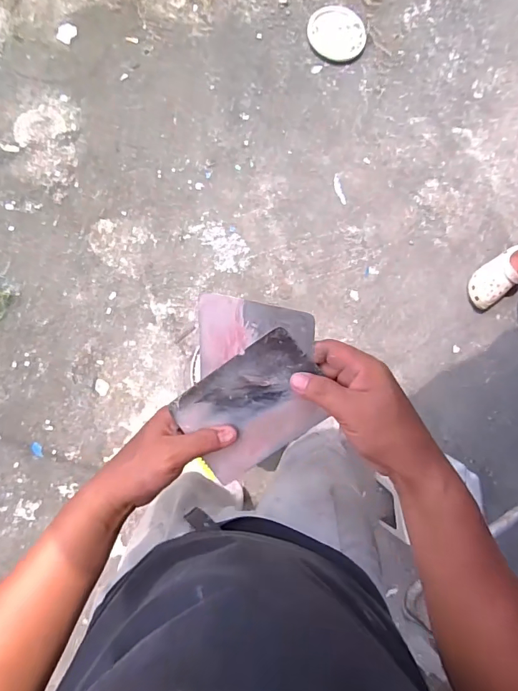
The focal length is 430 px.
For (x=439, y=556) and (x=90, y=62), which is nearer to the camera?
(x=439, y=556)

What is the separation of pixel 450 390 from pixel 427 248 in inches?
19.80

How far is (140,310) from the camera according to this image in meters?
1.355

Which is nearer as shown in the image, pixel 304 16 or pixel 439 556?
pixel 439 556

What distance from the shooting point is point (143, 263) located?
1379mm

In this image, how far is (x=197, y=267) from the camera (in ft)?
4.578

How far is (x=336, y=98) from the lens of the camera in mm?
1534

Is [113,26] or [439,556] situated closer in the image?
[439,556]

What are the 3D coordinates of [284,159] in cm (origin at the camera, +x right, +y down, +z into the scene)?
(8.7, -62.9, 146.8)

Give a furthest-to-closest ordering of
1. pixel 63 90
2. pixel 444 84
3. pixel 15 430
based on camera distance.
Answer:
pixel 444 84, pixel 63 90, pixel 15 430

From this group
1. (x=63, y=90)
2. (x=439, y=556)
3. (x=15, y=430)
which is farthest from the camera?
(x=63, y=90)

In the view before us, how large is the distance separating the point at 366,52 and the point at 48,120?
110.9cm

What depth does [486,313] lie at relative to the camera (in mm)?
1538

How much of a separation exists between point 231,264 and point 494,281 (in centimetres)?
89.9

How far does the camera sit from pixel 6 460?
4.236 ft

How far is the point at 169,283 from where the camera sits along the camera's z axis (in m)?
1.377

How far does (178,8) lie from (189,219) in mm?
753

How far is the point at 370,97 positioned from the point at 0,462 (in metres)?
1.696

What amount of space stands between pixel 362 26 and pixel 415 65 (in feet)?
0.766

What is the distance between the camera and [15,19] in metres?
1.437

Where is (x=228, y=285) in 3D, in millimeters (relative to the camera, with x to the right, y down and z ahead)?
(-98, -192, 1402)

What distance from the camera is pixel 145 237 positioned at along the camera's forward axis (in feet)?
4.560

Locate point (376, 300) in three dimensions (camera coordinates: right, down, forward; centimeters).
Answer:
(39.7, -15.1, 146.7)
